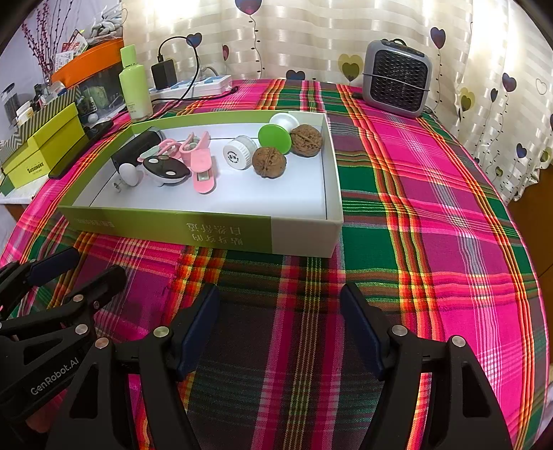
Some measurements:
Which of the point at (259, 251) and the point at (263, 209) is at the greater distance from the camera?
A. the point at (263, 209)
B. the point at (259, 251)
A
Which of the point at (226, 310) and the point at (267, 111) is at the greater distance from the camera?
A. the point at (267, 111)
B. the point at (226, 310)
A
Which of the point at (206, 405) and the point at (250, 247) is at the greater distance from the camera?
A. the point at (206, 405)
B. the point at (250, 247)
B
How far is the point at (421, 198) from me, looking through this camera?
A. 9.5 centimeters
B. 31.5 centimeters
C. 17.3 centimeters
C
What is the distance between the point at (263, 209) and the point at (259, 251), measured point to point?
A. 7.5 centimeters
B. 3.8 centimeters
B
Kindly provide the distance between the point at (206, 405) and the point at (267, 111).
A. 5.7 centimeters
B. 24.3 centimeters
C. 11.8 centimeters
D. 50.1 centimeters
B
